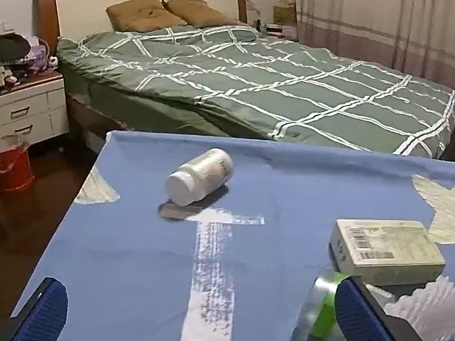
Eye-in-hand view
If the image were mistakenly rotated a full 360 degrees, which side of centre would the red bucket at pixel <5, 155> land on, right or left?
left
Which vertical line of a 3x3 composition grid lies closer to the red bucket at pixel <5, 155>: right or left?
left
